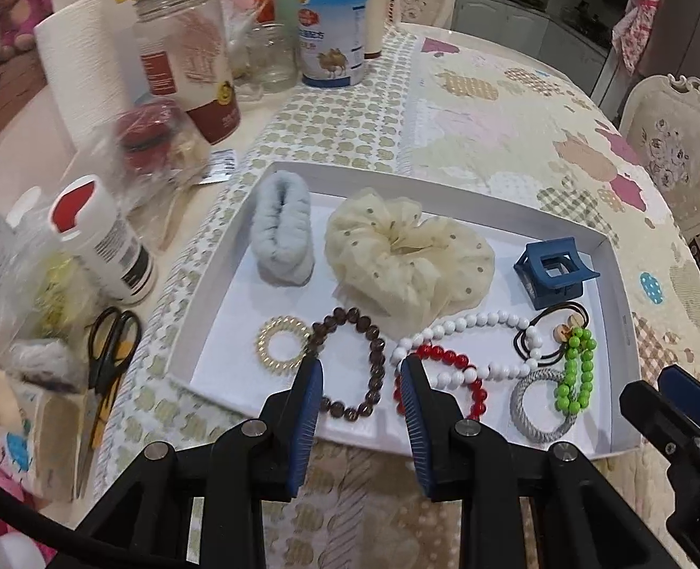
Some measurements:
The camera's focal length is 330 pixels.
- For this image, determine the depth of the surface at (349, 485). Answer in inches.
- ~7 in
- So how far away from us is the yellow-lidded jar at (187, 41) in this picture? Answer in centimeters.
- ~24 cm
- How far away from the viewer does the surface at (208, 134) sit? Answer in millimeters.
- ~344 mm
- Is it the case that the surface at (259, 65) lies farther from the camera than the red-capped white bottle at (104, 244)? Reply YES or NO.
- YES
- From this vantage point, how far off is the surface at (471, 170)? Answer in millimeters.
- ~332 mm
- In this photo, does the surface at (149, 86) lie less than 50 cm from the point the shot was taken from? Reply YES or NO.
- YES
